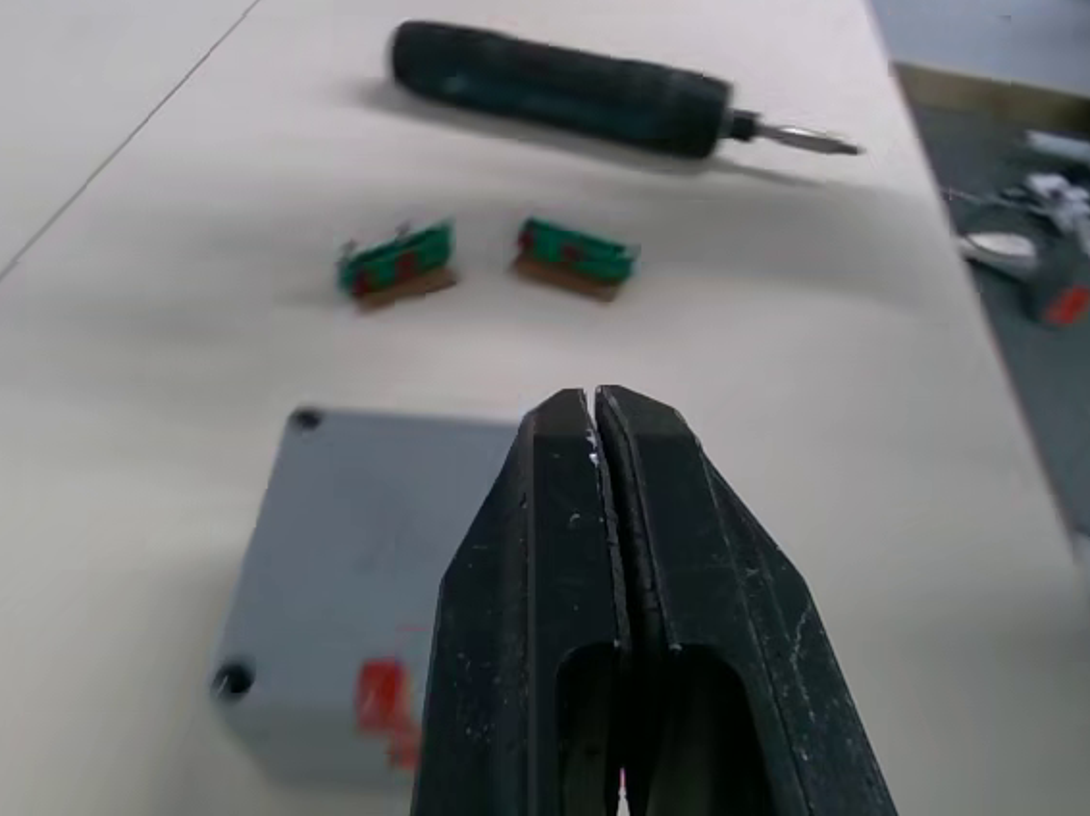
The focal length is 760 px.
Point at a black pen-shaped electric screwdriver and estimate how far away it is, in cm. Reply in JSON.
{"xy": [669, 112], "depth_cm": 35.3}
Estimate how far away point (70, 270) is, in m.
0.296
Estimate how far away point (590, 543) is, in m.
0.065
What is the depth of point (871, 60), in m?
0.485
